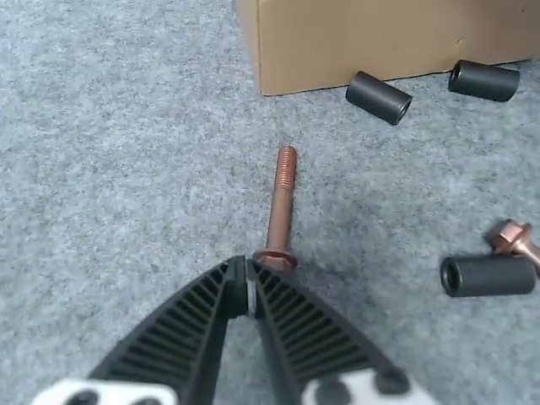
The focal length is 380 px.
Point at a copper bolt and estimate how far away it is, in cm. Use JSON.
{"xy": [510, 236], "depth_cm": 17.6}
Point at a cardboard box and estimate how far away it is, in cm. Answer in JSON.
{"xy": [306, 44], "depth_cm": 20.2}
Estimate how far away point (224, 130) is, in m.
0.222
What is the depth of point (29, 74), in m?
0.242
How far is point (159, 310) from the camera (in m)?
0.100
